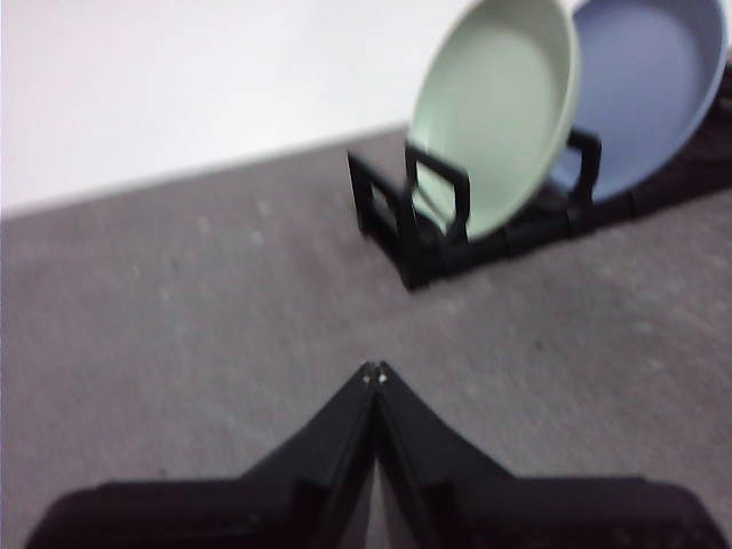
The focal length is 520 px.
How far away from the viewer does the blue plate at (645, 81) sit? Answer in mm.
About 403 mm.

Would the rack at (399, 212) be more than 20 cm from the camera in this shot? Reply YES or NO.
YES.

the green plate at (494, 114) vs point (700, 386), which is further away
The green plate at (494, 114).

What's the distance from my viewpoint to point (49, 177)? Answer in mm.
About 655 mm.

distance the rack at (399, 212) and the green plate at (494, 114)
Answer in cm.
About 13 cm.

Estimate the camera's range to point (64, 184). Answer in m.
About 0.66 m.

